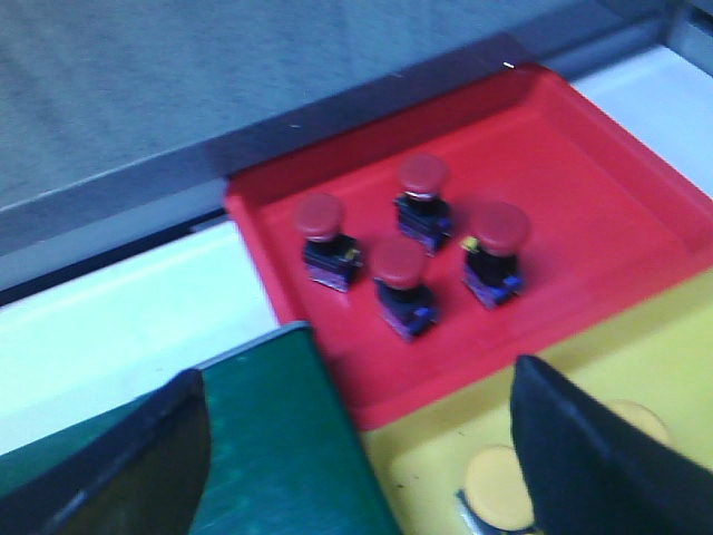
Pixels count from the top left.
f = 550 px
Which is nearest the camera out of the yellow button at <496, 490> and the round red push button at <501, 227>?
The yellow button.

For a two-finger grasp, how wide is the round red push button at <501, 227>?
35 millimeters.

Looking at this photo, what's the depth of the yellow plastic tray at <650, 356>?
372 millimeters.

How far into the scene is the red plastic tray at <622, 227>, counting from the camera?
435 millimeters.

